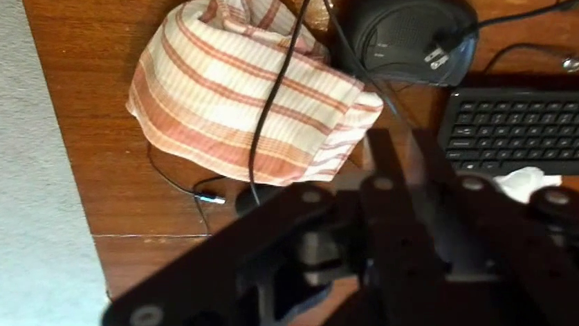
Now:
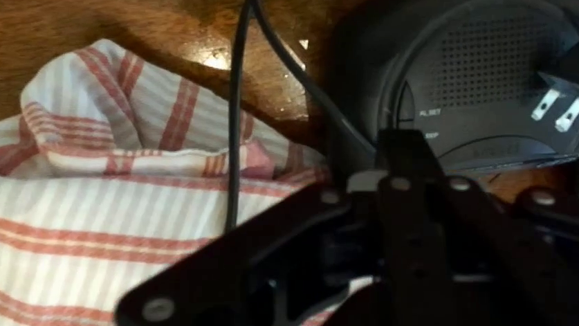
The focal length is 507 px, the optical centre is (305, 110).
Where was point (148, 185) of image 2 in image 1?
[257, 43]
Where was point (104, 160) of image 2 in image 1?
[244, 28]
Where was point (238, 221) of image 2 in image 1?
[286, 69]
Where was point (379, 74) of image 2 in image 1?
[365, 22]
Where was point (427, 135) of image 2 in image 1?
[378, 55]
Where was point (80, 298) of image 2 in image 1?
[221, 81]
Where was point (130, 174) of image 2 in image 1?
[251, 36]
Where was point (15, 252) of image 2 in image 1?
[205, 55]
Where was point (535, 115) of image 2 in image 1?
[426, 59]
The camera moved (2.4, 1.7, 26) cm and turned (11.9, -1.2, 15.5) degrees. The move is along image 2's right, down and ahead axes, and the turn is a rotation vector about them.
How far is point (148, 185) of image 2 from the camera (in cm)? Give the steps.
In image 1: (257, 43)
Lens distortion: small
Without the rotation = (257, 43) rotated by (-11.9, 1.2, -15.5) degrees = (266, 161)
Shift in x = 266 - 148 = 118 px
Pixels from centre = 266 - 305 = -39 px
Depth = (focal length · move right - pixels from centre · move ahead) / shift = (507 · 2.4 - (-39) · 26) / 118 = (1216.8 - (-1014)) / 118 = 2230.8 / 118 = 18.9 cm
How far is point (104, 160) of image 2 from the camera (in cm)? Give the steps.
In image 1: (244, 28)
Lens distortion: small
Without the rotation = (244, 28) rotated by (-11.9, 1.2, -15.5) degrees = (250, 150)
Shift in x = 250 - 104 = 146 px
Pixels from centre = 250 - 305 = -55 px
Depth = (focal length · move right - pixels from centre · move ahead) / shift = (507 · 2.4 - (-55) · 26) / 146 = (1216.8 - (-1430)) / 146 = 2646.8 / 146 = 18.1 cm
